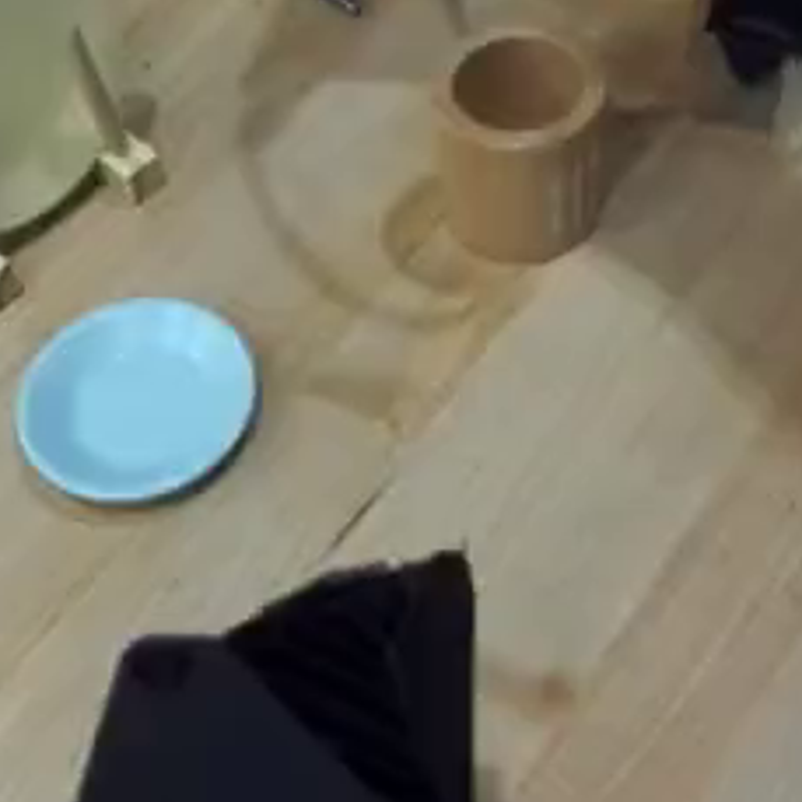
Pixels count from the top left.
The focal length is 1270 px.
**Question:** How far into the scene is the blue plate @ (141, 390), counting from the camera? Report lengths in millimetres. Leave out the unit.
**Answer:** 433

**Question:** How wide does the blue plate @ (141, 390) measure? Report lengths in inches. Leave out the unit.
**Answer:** 3.1

